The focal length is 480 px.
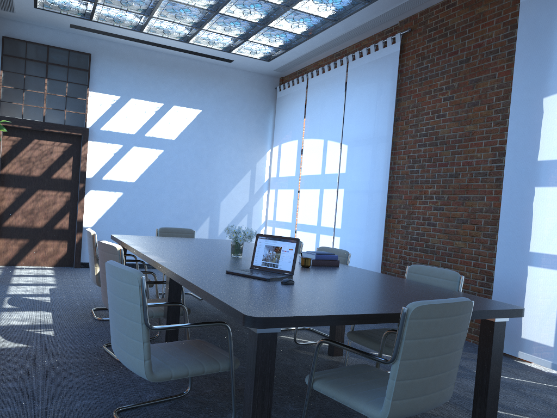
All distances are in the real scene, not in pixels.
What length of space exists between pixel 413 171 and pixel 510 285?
203cm

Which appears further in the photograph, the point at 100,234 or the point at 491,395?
the point at 100,234

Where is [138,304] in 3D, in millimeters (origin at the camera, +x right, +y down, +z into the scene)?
(-698, 380, 2403)

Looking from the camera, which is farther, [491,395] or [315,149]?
[315,149]

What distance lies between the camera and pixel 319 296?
271 centimetres

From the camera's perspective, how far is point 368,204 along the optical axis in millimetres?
6923

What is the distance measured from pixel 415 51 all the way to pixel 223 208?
4.77 meters

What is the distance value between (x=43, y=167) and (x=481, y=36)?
6.94 metres

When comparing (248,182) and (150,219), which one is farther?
(248,182)

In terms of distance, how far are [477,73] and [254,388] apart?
4.67 meters

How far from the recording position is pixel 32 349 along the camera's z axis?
3.91 metres

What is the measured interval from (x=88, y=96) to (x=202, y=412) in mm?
6915

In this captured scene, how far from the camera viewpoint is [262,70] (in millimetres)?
9508

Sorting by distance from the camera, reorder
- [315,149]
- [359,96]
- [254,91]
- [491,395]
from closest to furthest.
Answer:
[491,395]
[359,96]
[315,149]
[254,91]

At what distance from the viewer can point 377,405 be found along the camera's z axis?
226 cm

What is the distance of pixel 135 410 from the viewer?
292cm

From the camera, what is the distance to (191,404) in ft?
10.1

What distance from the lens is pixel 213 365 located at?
8.81ft

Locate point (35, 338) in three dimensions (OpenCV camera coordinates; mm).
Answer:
(-2123, 959, 4203)

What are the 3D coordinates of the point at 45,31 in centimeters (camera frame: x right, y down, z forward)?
(-386, -327, 801)

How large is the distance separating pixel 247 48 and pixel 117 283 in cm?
668

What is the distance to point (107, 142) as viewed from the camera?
28.1ft

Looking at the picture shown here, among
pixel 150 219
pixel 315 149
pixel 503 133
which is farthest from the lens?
pixel 150 219
